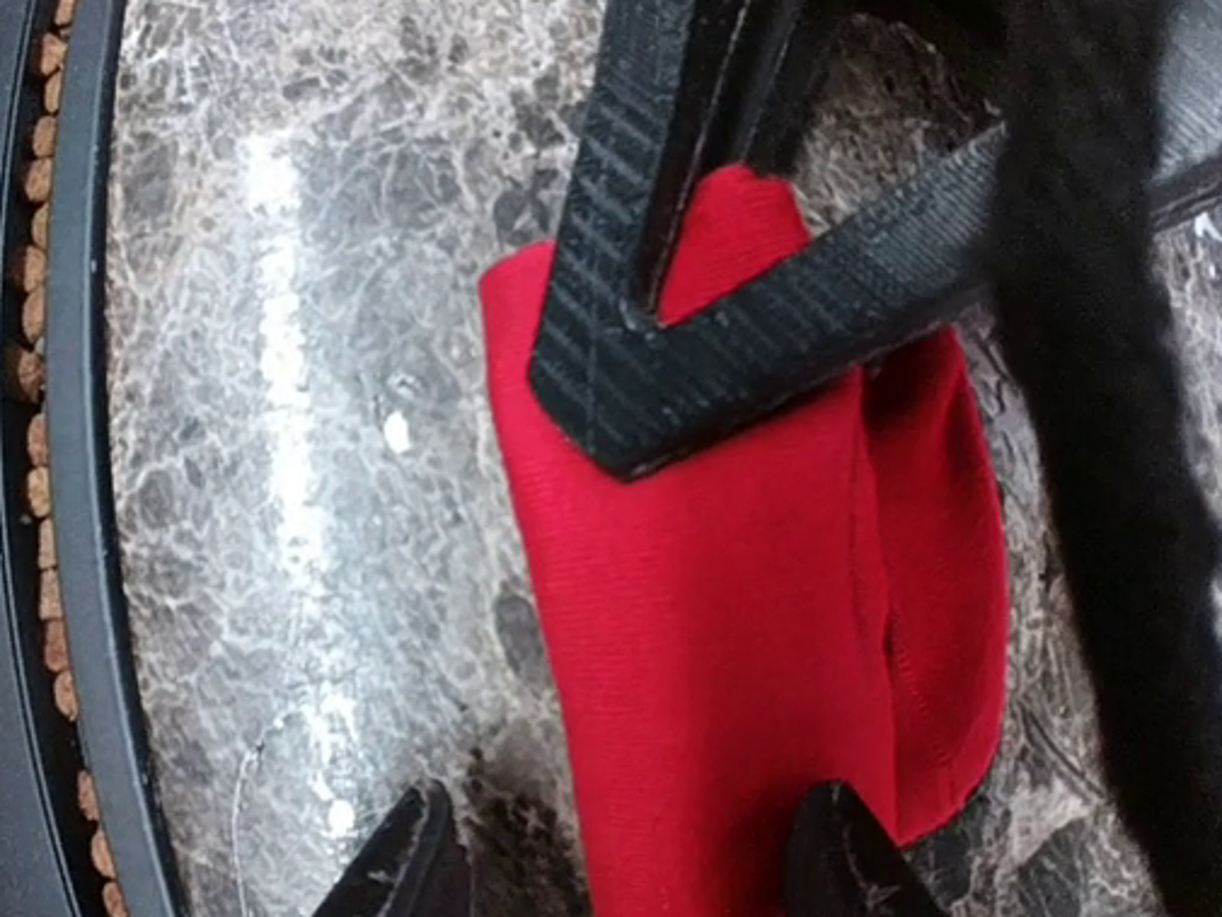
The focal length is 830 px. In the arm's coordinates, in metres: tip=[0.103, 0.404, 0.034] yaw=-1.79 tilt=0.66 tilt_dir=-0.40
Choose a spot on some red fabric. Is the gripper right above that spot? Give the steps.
Red fabric: at (773, 618)
Going straight down, the gripper lands at: (630, 826)
Error right in the image ≈ 0.014 m
Error up in the image ≈ 0.021 m
Image right, in the arm's axes = (cos(yaw), sin(yaw)) = (cos(-1.79), sin(-1.79)) = (-0.217, -0.976)
Image up, in the arm's axes = (-sin(yaw), cos(yaw)) = (0.976, -0.217)
Move = error right × image right + error up × image up = 0.014 × (-0.217, -0.976) + 0.021 × (0.976, -0.217) = (0.017, -0.018) m
Goal = tip + move = (0.103, 0.404) + (0.017, -0.018) = (0.120, 0.386) m
Distance to move = √(0.017² + (-0.018)²) = 0.025 m
Lined up (within 0.02 m)? 0.025 ≥ 0.02, so no
